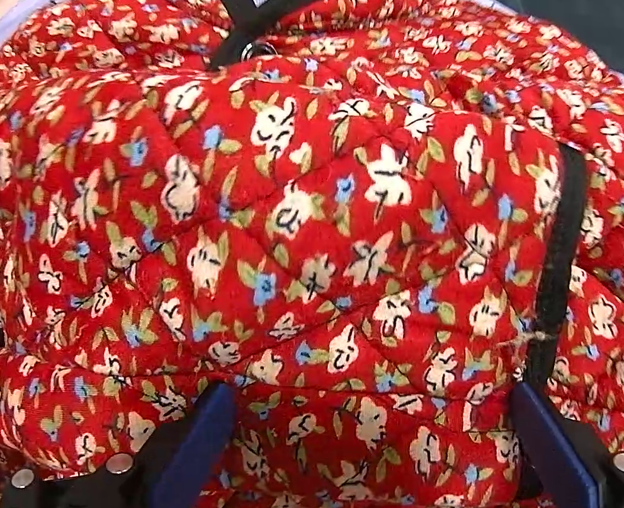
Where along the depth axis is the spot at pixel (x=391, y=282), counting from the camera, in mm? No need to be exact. 93 mm, roughly.
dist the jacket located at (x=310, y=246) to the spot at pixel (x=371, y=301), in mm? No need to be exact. It comes to 21 mm.
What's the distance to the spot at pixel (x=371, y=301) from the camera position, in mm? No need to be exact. Depth: 95 mm.
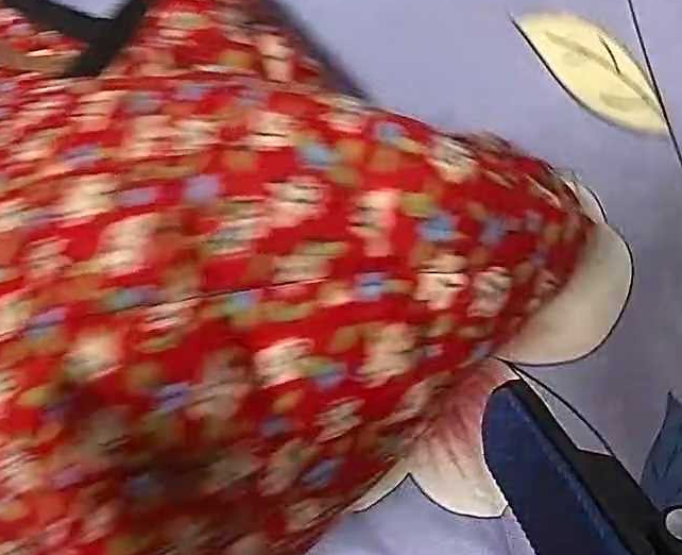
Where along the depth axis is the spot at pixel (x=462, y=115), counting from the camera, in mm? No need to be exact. 210 mm, roughly.
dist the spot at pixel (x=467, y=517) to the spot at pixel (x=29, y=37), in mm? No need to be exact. It comes to 261 mm.
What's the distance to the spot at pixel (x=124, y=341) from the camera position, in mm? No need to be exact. Depth: 143 mm.
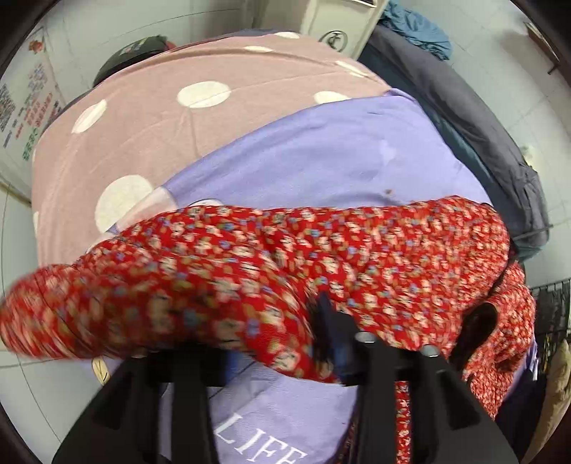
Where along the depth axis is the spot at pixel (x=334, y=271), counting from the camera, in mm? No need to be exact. 147 mm, roughly.
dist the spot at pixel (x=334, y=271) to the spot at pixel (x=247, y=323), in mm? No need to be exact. It comes to 90 mm.
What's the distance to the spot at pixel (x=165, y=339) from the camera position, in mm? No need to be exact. Depth: 66 mm.
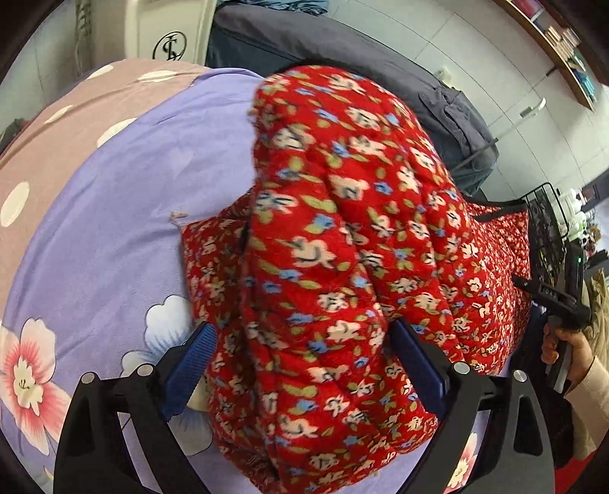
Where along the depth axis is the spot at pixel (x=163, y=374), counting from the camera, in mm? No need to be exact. 67 mm, roughly.
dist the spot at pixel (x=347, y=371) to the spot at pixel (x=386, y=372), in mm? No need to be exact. It comes to 24 mm.
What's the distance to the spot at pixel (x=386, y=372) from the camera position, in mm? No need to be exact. Depth: 98 mm.
